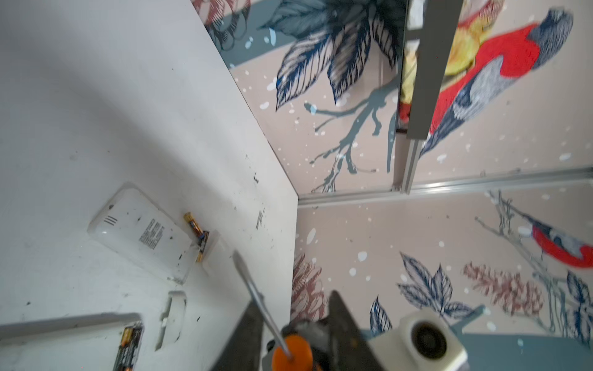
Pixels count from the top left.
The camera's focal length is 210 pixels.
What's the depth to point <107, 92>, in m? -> 0.216 meters
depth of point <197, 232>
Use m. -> 0.307 meters
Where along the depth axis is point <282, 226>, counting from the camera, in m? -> 0.656 meters
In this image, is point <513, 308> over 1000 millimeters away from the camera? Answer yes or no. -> no
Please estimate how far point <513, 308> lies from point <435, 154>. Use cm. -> 42.7 centimeters
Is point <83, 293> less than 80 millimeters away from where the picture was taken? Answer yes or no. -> no
